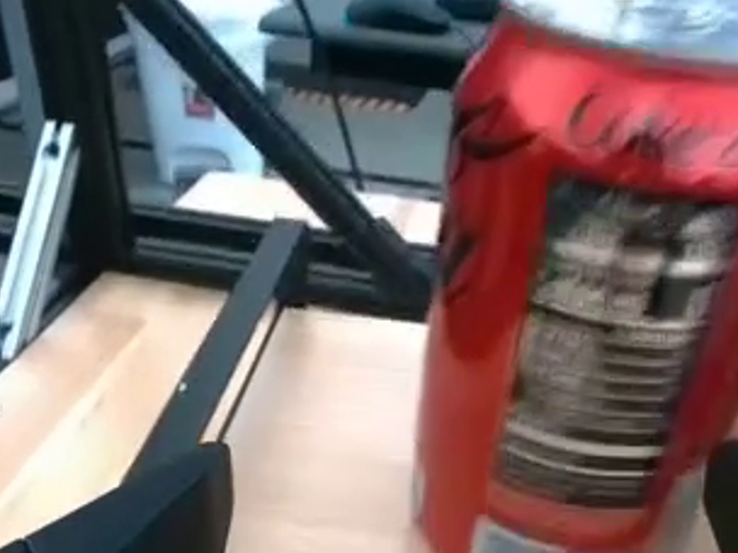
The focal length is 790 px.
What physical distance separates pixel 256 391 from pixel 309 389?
0.01 metres

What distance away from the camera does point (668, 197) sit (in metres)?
0.11

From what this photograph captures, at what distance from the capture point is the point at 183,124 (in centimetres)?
241.2

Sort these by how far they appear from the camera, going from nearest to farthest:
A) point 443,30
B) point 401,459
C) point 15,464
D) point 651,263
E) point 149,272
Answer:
point 651,263 → point 401,459 → point 15,464 → point 149,272 → point 443,30

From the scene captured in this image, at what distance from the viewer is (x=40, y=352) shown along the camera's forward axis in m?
0.47

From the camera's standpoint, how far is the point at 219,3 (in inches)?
82.45

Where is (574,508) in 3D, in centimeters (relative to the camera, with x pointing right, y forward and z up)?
(3.9, 14.4, -4.4)

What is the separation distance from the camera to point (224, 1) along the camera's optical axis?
2.10 m

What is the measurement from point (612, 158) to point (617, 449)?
2.10 inches

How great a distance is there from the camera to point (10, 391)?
1.456 ft

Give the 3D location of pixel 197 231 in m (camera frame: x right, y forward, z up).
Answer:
(-0.122, 0.573, 0.031)

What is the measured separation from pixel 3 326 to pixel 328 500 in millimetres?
356

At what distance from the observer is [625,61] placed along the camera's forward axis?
0.375ft

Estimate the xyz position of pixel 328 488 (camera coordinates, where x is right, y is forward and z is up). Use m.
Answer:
(-0.010, 0.195, -0.054)

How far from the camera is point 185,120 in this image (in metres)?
2.40

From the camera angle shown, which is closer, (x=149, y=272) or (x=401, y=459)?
(x=401, y=459)

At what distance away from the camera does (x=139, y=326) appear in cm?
50.3

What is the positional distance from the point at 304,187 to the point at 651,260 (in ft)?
1.25

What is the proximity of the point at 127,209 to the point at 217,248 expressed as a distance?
6.5 centimetres

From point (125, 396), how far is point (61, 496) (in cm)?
7.7

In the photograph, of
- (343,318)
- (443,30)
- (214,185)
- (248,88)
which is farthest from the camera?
(443,30)

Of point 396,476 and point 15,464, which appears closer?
point 396,476

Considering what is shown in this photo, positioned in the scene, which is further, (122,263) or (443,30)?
(443,30)
